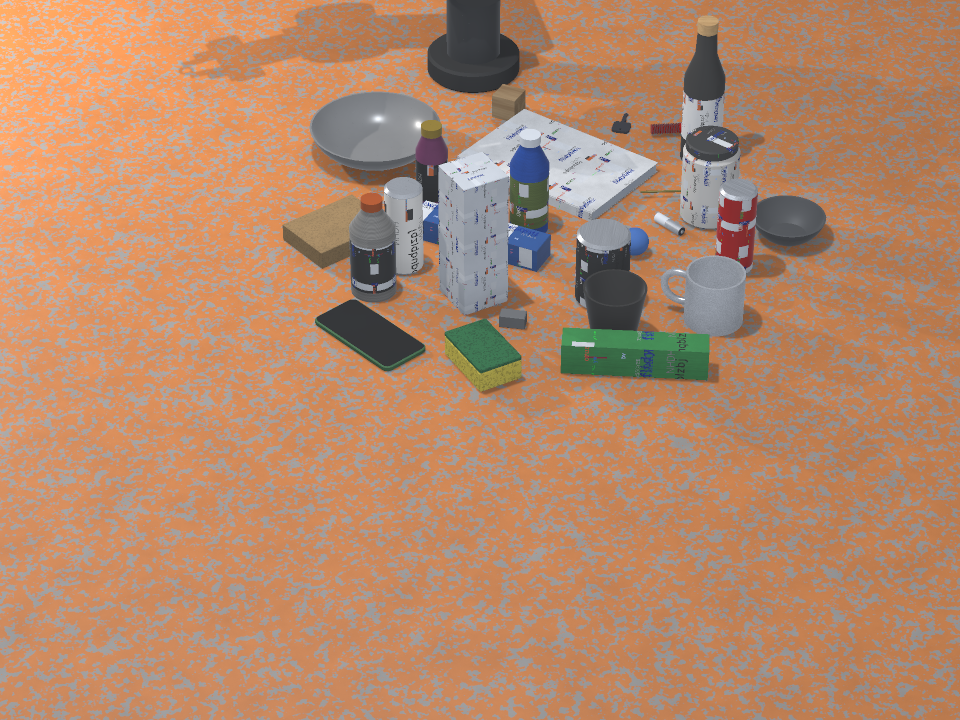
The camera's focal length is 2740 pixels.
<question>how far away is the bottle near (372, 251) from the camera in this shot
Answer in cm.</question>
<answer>372cm.</answer>
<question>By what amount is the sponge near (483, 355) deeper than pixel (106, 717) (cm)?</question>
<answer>49cm.</answer>
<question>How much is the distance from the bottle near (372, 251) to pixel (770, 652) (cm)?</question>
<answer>86cm.</answer>
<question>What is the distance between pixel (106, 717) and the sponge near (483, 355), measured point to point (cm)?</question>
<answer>77cm.</answer>
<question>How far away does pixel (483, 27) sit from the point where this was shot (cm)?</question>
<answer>417cm.</answer>
